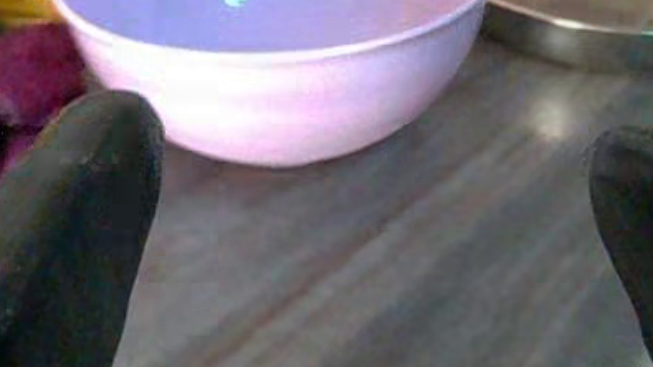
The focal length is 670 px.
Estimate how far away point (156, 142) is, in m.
0.098
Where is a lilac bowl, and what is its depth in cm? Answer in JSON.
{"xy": [276, 15], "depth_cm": 26.2}
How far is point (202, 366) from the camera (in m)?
0.159
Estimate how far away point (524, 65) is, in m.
0.277
